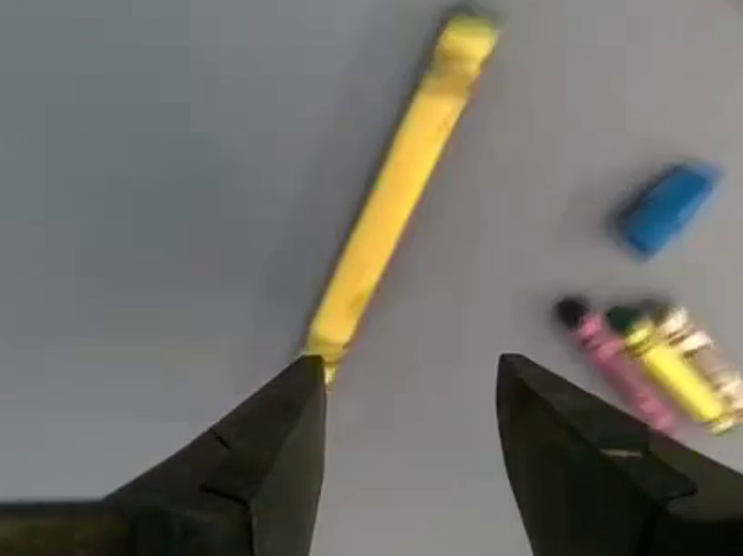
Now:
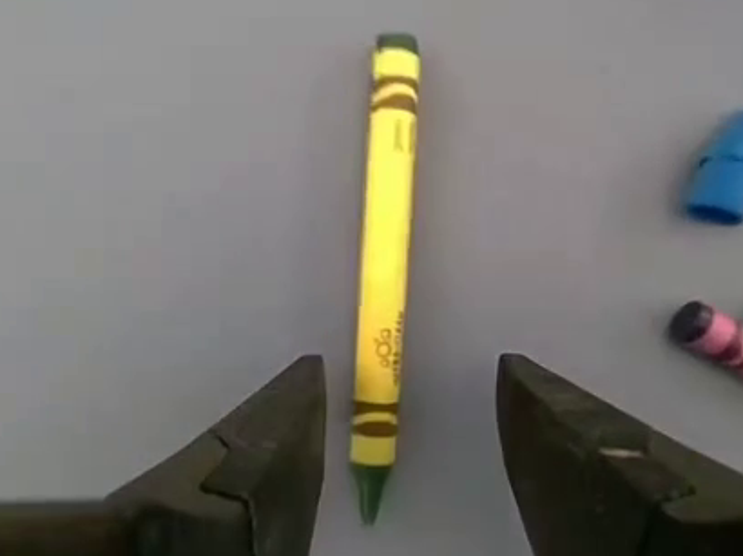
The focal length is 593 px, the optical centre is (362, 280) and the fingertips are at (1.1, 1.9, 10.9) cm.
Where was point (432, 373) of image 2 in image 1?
[378, 321]
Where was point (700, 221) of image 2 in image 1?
[618, 245]
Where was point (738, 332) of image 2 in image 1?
[602, 326]
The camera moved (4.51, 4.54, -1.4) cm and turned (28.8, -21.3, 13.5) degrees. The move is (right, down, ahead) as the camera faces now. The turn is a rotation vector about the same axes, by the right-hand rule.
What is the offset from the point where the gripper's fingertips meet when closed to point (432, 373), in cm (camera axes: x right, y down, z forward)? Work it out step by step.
Match in image 1: (378, 321)
Lens distortion: small
Corrected for the turn = (378, 321) rotated by (-28.8, 21.3, -13.5) degrees = (698, 646)
Shift in y = 646 − 373 = 273 px
Pixels from centre = 646 − 280 = 366 px
Depth = (focal length × move down − pixels from centre × move ahead) ÷ shift = (593 × 4.54 − 366 × (-1.4)) ÷ 273 = (2692.22 − (-512.4)) ÷ 273 = 3204.62 ÷ 273 = 11.7 cm
Right of the camera = (x − centre x) × depth ÷ focal length = (432 − 362) × 11.7 ÷ 593 = 1.4 cm
Down from the camera = (y − centre y) × depth ÷ focal length = (373 − 280) × 11.7 ÷ 593 = 1.8 cm
Offset = (right, down, depth) − fingertips = (1.4, 1.8, 11.7) − (1.1, 1.9, 10.9) = (0.3, -0.1, 0.8) cm
Would closing now pinch that exact spot? maybe
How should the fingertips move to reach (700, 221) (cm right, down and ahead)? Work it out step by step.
Match in image 1: (618, 245)
Lens distortion: small
Corrected for the turn = (618, 245) rotated by (-28.8, 21.3, -13.5) degrees = (1011, 479)
Shift in x = 1011 − 700 = 311 px
Pixels from centre = 1011 − 362 = 649 px
Depth = (focal length × move right − pixels from centre × move ahead) ÷ shift = (593 × 4.51 − 649 × (-1.4)) ÷ 311 = (2674.43 − (-908.6)) ÷ 311 = 3583.03 ÷ 311 = 11.5 cm
Right of the camera = (x − centre x) × depth ÷ focal length = (700 − 362) × 11.5 ÷ 593 = 6.6 cm
Down from the camera = (y − centre y) × depth ÷ focal length = (221 − 280) × 11.5 ÷ 593 = -1.1 cm
Offset = (right, down, depth) − fingertips = (6.6, -1.1, 11.5) − (1.1, 1.9, 10.9) = (5.5, -3.0, 0.6) cm
Would closing now pinch that exact spot? no
